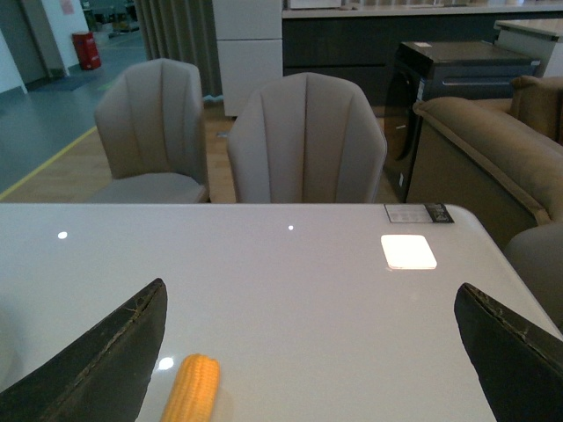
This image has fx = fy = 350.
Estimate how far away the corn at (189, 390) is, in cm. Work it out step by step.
True span ≈ 4.9 cm
Edges: (173, 385), (215, 400)
Span in pixels = √((215 − 173)² + (400 − 385)²) = 45 px
Distance = focal length × true span / span in pixels = 350 × 4.9 / 45 = 38.1 cm
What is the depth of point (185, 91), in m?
1.254
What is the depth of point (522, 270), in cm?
63.1
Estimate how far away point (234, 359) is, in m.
0.477
